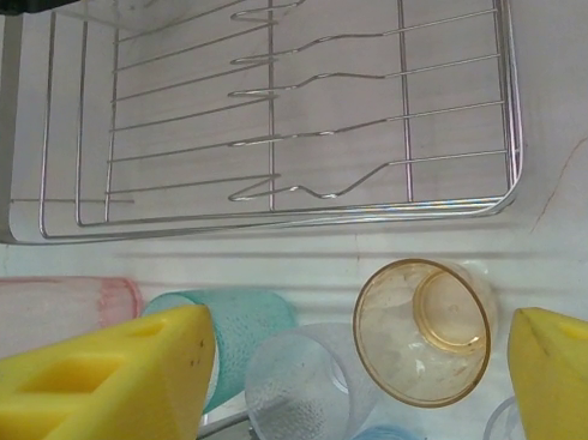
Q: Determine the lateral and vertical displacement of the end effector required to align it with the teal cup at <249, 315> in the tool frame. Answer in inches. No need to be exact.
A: Left by 3 in; down by 6 in.
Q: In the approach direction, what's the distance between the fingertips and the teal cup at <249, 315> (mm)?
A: Around 157 mm.
